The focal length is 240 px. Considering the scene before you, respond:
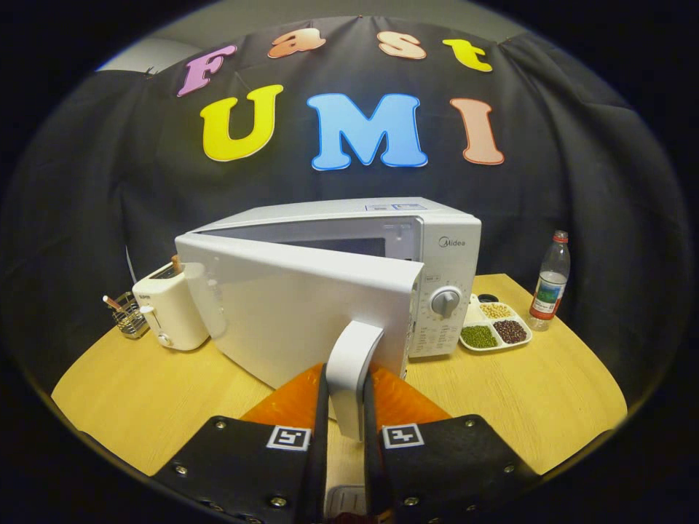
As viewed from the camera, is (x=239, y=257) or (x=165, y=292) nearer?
(x=239, y=257)

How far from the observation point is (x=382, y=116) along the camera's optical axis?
1.908ft

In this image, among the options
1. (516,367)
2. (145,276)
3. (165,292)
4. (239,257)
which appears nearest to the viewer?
(239,257)

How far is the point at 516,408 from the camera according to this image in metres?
0.196

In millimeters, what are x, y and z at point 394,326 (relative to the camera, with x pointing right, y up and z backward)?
(24, -39, -122)

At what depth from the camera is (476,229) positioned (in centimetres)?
23.7

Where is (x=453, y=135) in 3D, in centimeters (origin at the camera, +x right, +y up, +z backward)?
(32.3, 45.2, -58.9)

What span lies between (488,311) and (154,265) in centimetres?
111.5

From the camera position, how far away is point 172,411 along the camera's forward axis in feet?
0.708

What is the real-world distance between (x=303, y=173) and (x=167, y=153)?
558mm

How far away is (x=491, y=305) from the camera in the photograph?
1.408 feet

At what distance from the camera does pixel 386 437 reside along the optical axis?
5.9 centimetres

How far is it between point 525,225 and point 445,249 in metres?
0.649

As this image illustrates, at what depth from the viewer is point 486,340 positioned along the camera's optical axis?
1.116 feet

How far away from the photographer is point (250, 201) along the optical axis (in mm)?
679

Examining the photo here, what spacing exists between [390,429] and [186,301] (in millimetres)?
437

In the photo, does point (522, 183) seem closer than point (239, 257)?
No

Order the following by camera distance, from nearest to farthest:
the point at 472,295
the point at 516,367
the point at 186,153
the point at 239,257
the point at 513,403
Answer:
the point at 239,257
the point at 513,403
the point at 516,367
the point at 472,295
the point at 186,153

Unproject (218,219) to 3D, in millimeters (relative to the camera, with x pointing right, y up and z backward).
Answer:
(-429, 165, -692)

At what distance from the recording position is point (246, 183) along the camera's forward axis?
25.92 inches

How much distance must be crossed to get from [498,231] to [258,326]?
75.9 centimetres

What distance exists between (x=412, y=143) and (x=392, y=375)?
0.703 meters

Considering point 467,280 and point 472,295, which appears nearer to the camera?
point 467,280
